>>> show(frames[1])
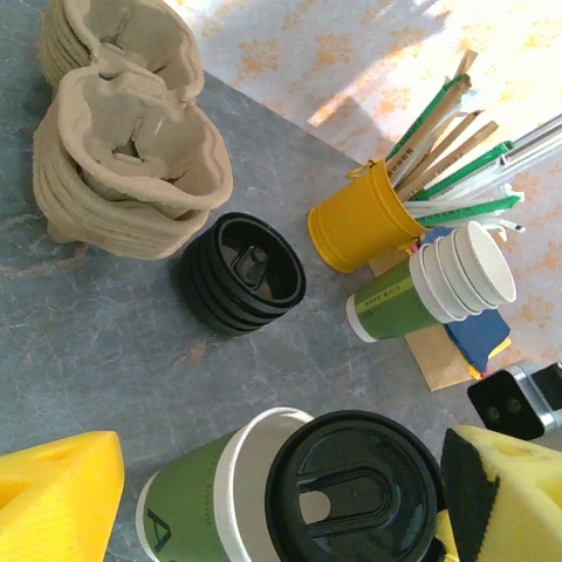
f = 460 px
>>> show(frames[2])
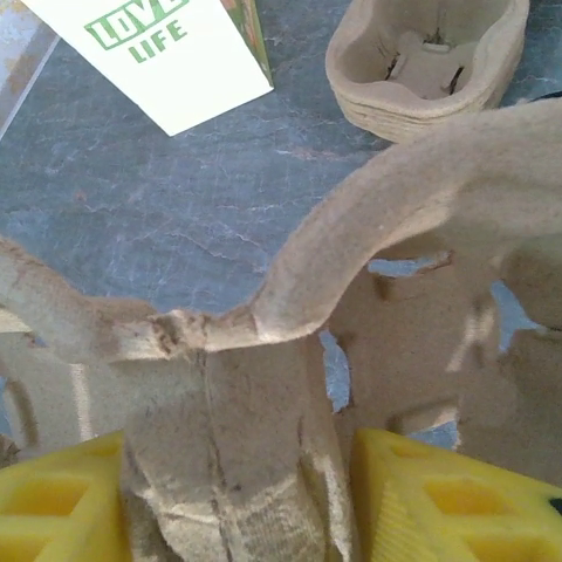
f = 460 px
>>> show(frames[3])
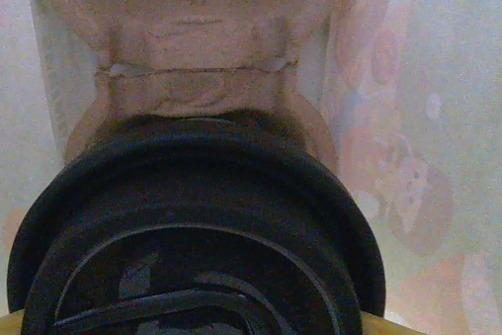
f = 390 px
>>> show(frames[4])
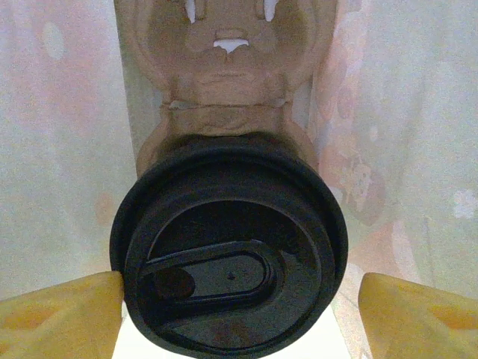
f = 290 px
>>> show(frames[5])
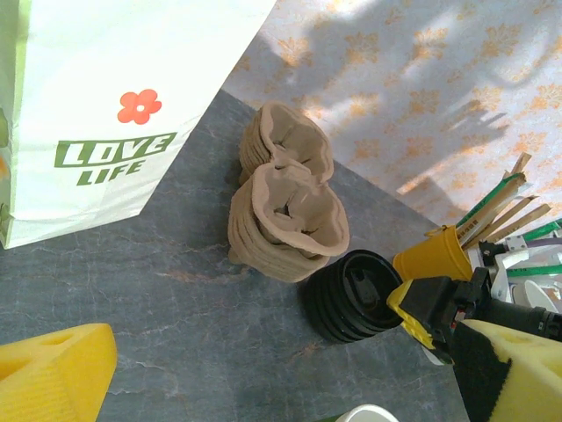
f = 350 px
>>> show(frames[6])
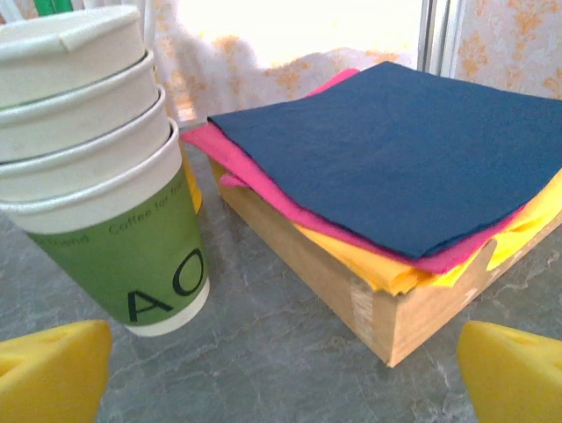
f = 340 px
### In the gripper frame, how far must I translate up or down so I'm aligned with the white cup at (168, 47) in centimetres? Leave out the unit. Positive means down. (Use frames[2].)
-7.8

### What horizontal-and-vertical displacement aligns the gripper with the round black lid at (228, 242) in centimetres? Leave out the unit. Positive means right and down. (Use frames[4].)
[-0.5, -1.4]

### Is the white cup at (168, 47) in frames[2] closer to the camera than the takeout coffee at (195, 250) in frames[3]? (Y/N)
N

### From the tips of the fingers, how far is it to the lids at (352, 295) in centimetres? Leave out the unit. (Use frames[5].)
28.8

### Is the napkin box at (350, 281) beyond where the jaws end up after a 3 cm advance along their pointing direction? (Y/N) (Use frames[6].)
Y

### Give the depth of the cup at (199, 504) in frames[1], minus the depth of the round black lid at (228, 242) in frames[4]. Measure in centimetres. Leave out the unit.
12.8

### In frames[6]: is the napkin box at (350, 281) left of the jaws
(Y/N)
N

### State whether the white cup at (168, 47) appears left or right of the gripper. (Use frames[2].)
left

